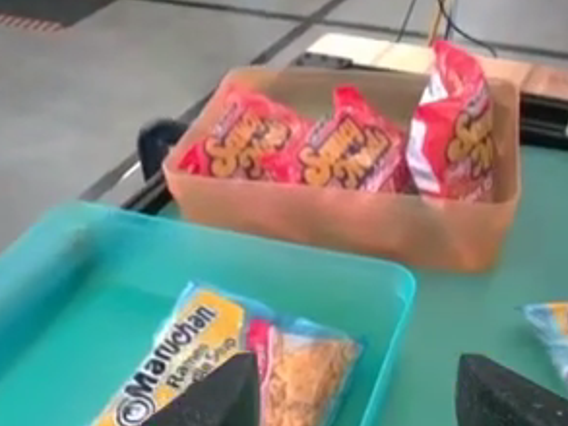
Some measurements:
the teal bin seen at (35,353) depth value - 0.4 metres.
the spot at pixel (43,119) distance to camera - 2.6 metres.
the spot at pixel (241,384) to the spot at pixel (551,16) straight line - 3.5 metres.
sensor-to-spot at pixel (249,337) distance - 0.4 metres.
